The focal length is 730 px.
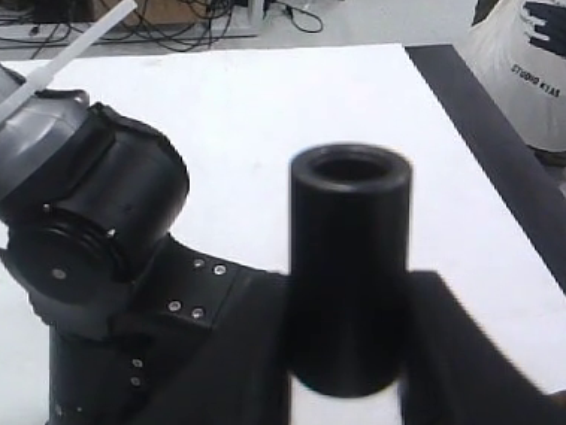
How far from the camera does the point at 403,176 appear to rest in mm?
103

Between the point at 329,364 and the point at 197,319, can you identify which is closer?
the point at 329,364

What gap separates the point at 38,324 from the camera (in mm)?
581

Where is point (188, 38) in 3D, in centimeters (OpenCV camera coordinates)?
(-26.6, -49.1, 205.2)

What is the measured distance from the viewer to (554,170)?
1.903m

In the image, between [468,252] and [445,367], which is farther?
[468,252]

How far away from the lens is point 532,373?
59.4 centimetres

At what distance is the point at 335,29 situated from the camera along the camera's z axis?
218.8 centimetres

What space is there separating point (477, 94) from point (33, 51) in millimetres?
1405

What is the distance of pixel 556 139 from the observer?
1.606m

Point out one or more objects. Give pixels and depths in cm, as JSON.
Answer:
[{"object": "black sleeve", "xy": [350, 245], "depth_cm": 10.2}]

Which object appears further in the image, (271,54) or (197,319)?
(271,54)

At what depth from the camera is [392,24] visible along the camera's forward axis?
2236 mm

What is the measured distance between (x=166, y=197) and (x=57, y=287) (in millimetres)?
60

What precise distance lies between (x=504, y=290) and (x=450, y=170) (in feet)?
0.495

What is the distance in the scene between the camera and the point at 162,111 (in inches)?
29.92

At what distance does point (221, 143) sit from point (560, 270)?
13.65 inches

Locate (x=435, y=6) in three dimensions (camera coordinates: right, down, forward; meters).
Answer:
(0.504, -0.682, 2.346)
